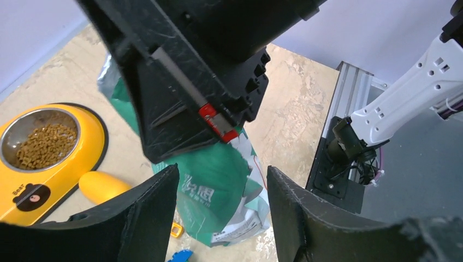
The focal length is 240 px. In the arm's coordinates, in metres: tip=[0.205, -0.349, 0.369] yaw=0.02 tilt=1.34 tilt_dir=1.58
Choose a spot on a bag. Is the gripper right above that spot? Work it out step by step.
Bag: pixel (222, 198)
Going straight down, the gripper lands at: (222, 171)
Error right in the picture ≈ 0.001 m
Error up in the picture ≈ -0.014 m
Picture right, in the arm's axes = (cos(yaw), sin(yaw)) = (cos(0.02), sin(0.02)) = (1.000, 0.020)
Picture up, in the arm's axes = (-sin(yaw), cos(yaw)) = (-0.020, 1.000)
Move = error right × picture right + error up × picture up = 0.001 × (1.000, 0.020) + (-0.014) × (-0.020, 1.000) = (0.001, -0.014) m
Goal = tip + move = (0.205, -0.349) + (0.001, -0.014) = (0.206, -0.363) m
Length of the move = √(0.001² + (-0.014)²) = 0.014 m
Lined up (within 0.02 m)? 0.014 < 0.02, so yes
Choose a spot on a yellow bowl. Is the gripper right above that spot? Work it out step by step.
Yellow bowl: pixel (34, 189)
Going straight down, the gripper lands at: (222, 171)
Error right in the picture ≈ -0.325 m
Error up in the picture ≈ 0.059 m, after correcting for the viewing angle (in raw pixels, the point is below the landing spot)
Picture right, in the arm's axes = (cos(yaw), sin(yaw)) = (cos(0.02), sin(0.02)) = (1.000, 0.020)
Picture up, in the arm's axes = (-sin(yaw), cos(yaw)) = (-0.020, 1.000)
Move = error right × picture right + error up × picture up = -0.325 × (1.000, 0.020) + 0.059 × (-0.020, 1.000) = (-0.326, 0.052) m
Goal = tip + move = (0.205, -0.349) + (-0.326, 0.052) = (-0.121, -0.297) m
Length of the move = √((-0.326)² + 0.052²) = 0.330 m
Lined up (within 0.02 m)? 0.330 ≥ 0.02, so no
